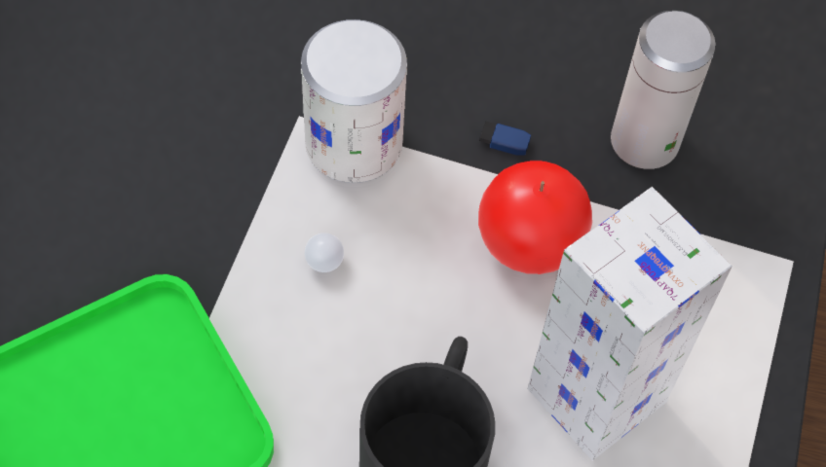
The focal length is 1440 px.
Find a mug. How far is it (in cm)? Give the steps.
Location: (428, 416)
Edges: (364, 401), (489, 401)
Apparent size = 489 - 364 = 125 px
Real size: about 7.9 cm
Depth = focal length * real size / apparent size = 1440 * 7.9 / 125 = 91.0 cm
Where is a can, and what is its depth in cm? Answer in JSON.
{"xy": [354, 99], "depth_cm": 98.9}
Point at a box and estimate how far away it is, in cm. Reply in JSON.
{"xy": [623, 320], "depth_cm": 81.9}
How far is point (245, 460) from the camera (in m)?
0.969
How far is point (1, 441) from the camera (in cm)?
96.9
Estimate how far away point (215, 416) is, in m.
0.983
